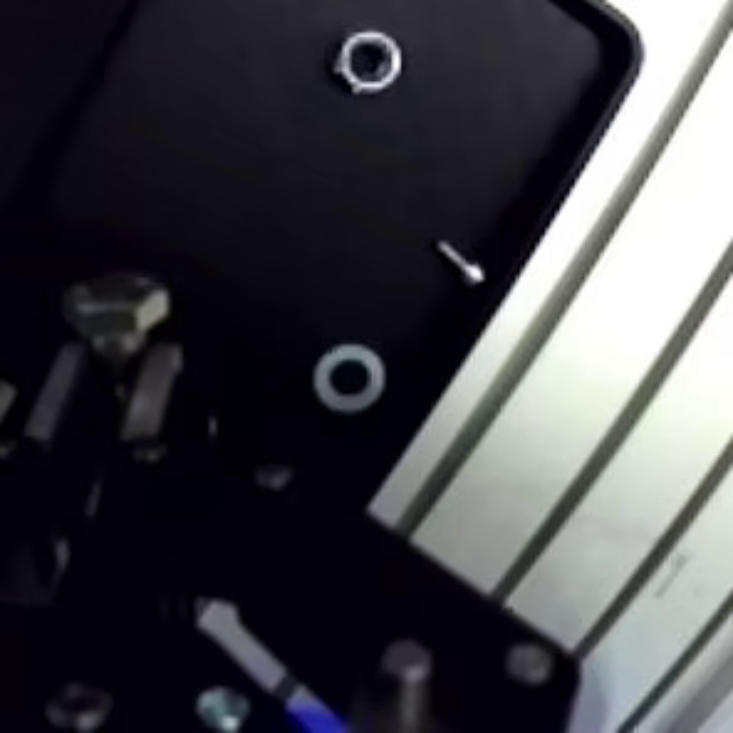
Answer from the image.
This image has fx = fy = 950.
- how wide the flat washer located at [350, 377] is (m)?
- The real-world width of the flat washer located at [350, 377] is close to 0.024 meters.
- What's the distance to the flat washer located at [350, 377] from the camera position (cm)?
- The z-distance from the camera to the flat washer located at [350, 377] is 31.5 centimeters.
